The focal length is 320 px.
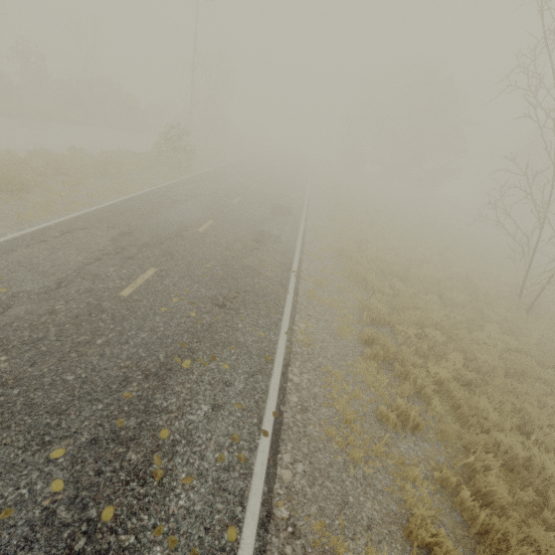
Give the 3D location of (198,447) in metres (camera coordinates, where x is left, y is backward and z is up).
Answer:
(1.10, -4.43, -2.39)

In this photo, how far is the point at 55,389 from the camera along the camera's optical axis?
15.3 ft

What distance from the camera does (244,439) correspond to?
4756 millimetres

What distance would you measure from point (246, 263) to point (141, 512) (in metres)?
7.44

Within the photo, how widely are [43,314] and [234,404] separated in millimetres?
3910

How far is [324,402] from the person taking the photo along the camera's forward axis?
6.07m

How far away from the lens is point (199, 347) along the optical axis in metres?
6.26

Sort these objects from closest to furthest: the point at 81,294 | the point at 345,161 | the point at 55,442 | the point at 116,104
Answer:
the point at 55,442 → the point at 81,294 → the point at 116,104 → the point at 345,161

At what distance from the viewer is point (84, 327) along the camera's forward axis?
19.5ft

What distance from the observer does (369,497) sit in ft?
15.0

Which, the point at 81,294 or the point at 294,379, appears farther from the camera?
the point at 81,294

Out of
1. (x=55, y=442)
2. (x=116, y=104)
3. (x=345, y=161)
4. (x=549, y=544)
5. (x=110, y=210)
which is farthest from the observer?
(x=345, y=161)

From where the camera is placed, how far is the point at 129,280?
771 centimetres

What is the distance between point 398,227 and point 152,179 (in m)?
15.3

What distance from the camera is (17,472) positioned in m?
3.62

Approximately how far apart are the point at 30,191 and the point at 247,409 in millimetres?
11757

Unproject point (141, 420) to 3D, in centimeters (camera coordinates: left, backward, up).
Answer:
(194, -456, -205)

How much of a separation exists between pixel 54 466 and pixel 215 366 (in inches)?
105

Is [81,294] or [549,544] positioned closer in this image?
[549,544]

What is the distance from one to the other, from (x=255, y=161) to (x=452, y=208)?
2631 centimetres

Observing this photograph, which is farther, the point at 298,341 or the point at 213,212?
the point at 213,212
